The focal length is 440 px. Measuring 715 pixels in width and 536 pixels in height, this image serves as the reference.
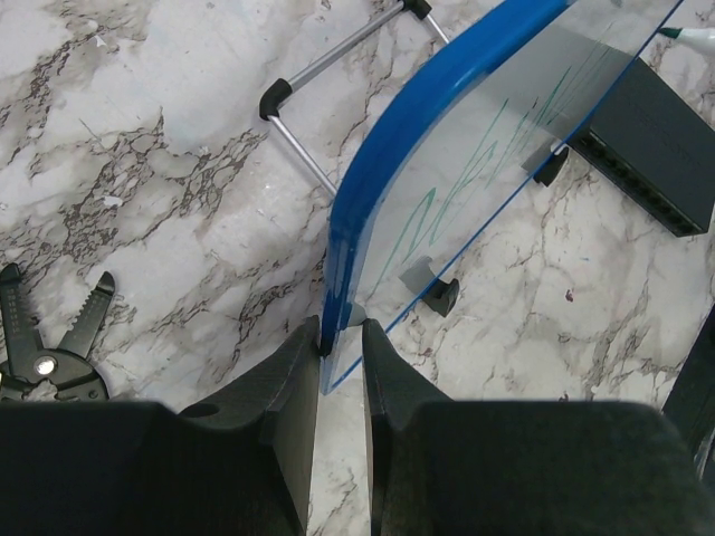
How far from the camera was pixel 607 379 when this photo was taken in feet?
1.144

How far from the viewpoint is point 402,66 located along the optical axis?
299 mm

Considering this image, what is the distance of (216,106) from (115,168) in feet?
0.211

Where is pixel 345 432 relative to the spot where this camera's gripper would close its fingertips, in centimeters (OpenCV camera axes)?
(-0.2, 7.5, 10.9)

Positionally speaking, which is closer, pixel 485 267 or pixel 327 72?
pixel 327 72

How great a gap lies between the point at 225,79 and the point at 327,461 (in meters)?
0.228

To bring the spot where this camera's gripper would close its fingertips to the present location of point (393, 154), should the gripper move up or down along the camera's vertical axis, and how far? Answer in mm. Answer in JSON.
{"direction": "up", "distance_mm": 35}

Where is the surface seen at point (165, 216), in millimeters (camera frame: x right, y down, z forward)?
(-103, -30, 230)

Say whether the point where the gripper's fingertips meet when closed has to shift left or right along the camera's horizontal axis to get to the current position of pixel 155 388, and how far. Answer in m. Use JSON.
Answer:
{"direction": "left", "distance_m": 0.097}

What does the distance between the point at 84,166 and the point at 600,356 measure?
375 mm

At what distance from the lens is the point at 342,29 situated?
0.933ft

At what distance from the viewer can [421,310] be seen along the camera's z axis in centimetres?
28.7

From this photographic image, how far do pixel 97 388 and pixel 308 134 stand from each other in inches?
7.02

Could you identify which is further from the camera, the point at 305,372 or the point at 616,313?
the point at 616,313

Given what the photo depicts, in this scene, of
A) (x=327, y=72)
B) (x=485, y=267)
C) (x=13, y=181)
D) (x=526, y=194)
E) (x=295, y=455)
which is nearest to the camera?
(x=295, y=455)

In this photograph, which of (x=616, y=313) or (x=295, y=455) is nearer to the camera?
(x=295, y=455)

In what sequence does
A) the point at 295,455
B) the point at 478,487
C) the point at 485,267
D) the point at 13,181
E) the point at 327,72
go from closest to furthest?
the point at 478,487 → the point at 295,455 → the point at 13,181 → the point at 327,72 → the point at 485,267

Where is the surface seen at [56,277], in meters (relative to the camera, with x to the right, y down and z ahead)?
(-0.146, 0.002, 0.208)

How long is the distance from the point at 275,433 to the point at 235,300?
0.177 metres

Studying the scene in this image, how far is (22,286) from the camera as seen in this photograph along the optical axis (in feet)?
0.663

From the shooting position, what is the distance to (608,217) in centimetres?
36.9

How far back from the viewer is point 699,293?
0.408 metres

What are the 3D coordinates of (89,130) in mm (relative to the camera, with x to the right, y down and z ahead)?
(-138, -73, 220)

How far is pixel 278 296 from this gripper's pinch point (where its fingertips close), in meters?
0.109

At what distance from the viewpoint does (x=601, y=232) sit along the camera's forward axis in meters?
0.364

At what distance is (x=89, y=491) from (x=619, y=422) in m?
0.039

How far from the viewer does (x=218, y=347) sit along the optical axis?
0.234 m
